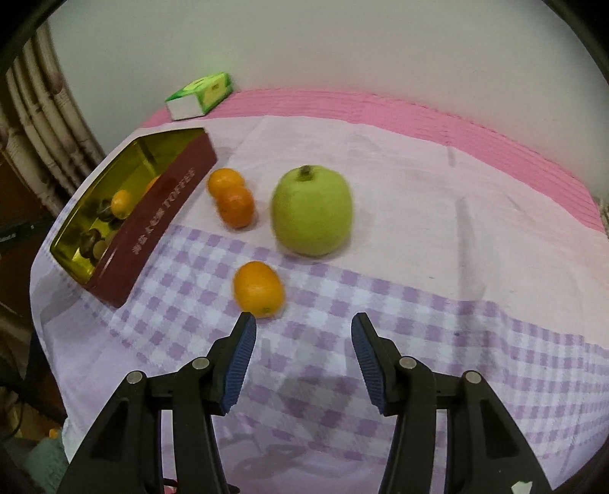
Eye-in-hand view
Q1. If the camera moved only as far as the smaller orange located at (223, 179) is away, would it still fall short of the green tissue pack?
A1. yes

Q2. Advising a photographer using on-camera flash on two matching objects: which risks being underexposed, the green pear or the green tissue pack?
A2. the green tissue pack

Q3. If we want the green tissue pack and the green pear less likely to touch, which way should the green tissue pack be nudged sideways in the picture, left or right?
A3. left

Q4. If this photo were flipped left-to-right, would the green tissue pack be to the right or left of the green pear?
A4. right

